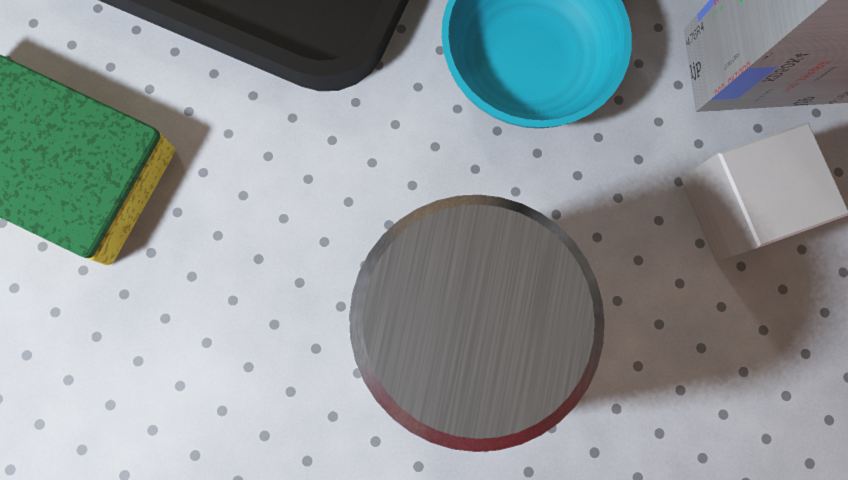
Compute the depth of the can at 476,323 in camera coordinates. A rough figure will do. Answer in a sentence.

The camera is 0.21 meters from the can at 476,323.

What depth does the camera see pixel 44,335 at? A rough figure will do. Tell me briefly.

0.31 meters.

Say how far the bowl at 537,56 is from the can at 476,323. A rough figure will do. Answer in a sentence.

The distance is about 0.17 meters.

camera to pixel 822,138 longer than camera to the block at 763,192? Yes or no?

Yes.

Pixel 355,393 is how far from the block at 763,192? A rough figure will do. Answer in a sentence.

I get 0.18 meters.

